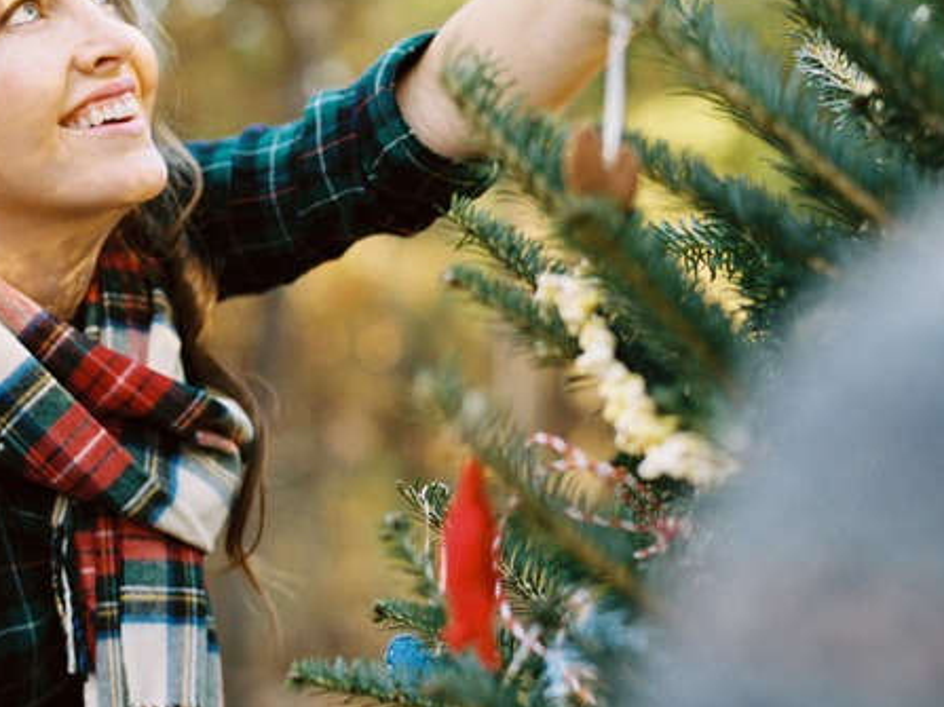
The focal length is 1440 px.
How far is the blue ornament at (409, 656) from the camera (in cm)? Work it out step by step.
Edge pixels: (390, 640), (425, 675)
Real span ≈ 3.0 cm
Span in pixels = √((425 - 390)² + (675 - 640)²) = 49 px
Distance from the camera = focal length × real span / span in pixels = 1440 × 3.0 / 49 = 88.2 cm
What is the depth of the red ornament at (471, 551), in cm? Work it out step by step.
Edge pixels: (476, 459), (482, 665)
Real span ≈ 9.0 cm
Span in pixels = √((482 - 476)² + (665 - 459)²) = 206 px
Distance from the camera = focal length × real span / span in pixels = 1440 × 9.0 / 206 = 62.9 cm
